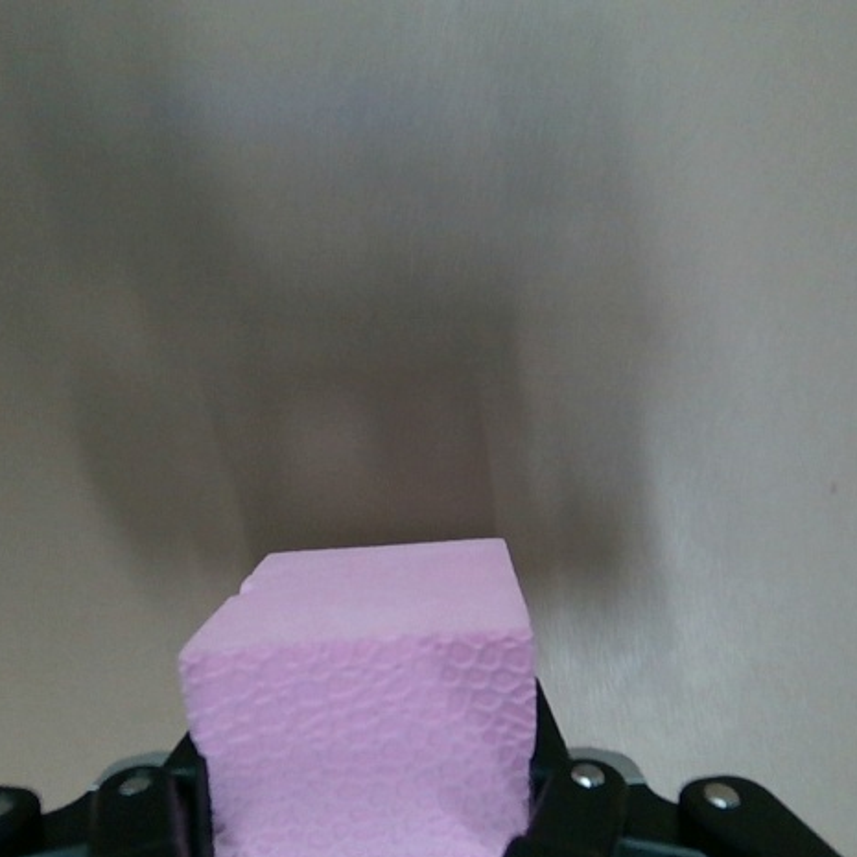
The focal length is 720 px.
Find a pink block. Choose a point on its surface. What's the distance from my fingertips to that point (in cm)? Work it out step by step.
Where the fingertips would meet: at (382, 704), depth: about 16.4 cm
Pink block: at (362, 690), depth: about 11.6 cm
Ahead = object depth - fingertip depth = 11.6 - 16.4 = -4.8 cm
Right of the fingertips: about 0.0 cm
Down from the fingertips: about -2.0 cm
Distance = sqrt(ahead^2 + right^2 + down^2) = sqrt((-4.8)^2 + 0.0^2 + (-2.0)^2) = 5.2 cm
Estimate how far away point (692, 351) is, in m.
0.176
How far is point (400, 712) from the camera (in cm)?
11.7
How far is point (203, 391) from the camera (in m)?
0.189
